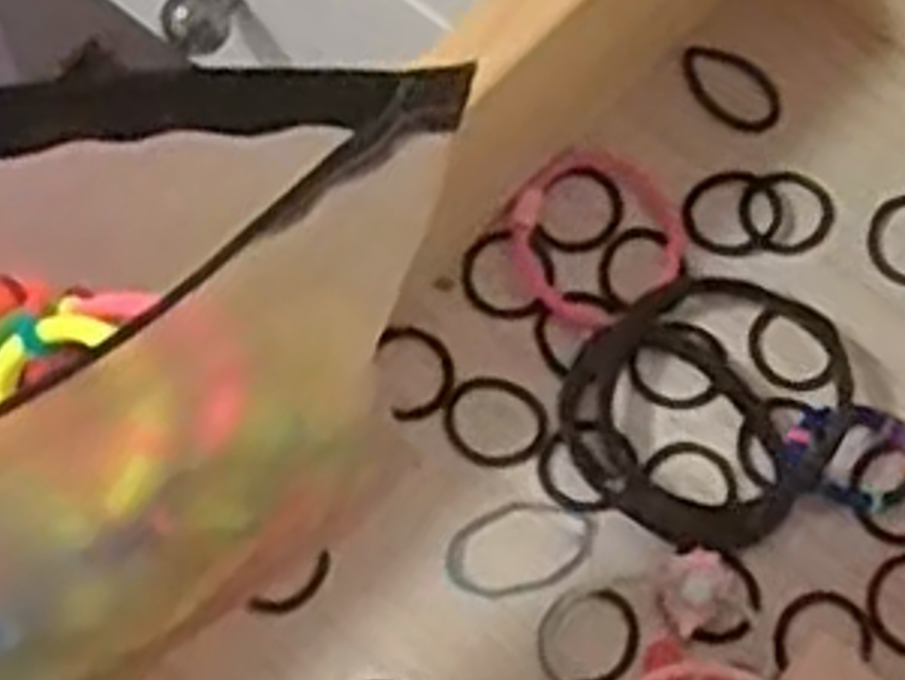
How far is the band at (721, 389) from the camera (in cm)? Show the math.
Edge pixels: (555, 404), (852, 404)
Physical span ≈ 6.2 cm
Span in the image = 852 - 555 = 297 px
Focal length ≈ 1750 px
Depth = focal length × physical span / span in the image = 1750 × 6.2 / 297 = 36.5 cm
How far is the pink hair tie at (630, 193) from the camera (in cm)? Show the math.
Edge pixels: (506, 235), (687, 236)
Physical span ≈ 3.9 cm
Span in the image = √((687 - 506)² + (236 - 235)²) = 181 px
Depth = focal length × physical span / span in the image = 1750 × 3.9 / 181 = 37.7 cm
